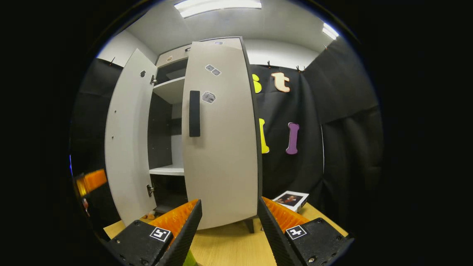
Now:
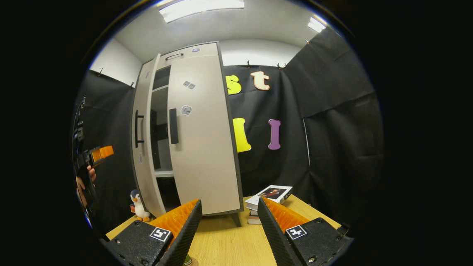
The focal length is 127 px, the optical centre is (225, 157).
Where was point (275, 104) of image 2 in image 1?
[295, 107]
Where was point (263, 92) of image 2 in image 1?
[283, 94]
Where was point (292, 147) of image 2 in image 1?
[308, 153]
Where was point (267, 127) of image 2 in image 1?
[286, 130]
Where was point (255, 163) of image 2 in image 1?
[271, 167]
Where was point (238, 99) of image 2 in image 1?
[258, 99]
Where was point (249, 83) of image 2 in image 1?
[270, 84]
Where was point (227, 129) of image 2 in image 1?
[252, 124]
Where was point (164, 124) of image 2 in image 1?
[179, 118]
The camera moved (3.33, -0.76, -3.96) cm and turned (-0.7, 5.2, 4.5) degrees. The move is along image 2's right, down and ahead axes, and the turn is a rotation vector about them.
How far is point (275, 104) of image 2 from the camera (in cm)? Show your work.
Same point in image 1: (295, 107)
Lens distortion: too large to triangulate
Depth by eye ≈ 88.6 cm
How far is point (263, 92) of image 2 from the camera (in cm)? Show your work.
Same point in image 1: (283, 94)
Lens distortion: too large to triangulate
Depth by eye ≈ 87.0 cm
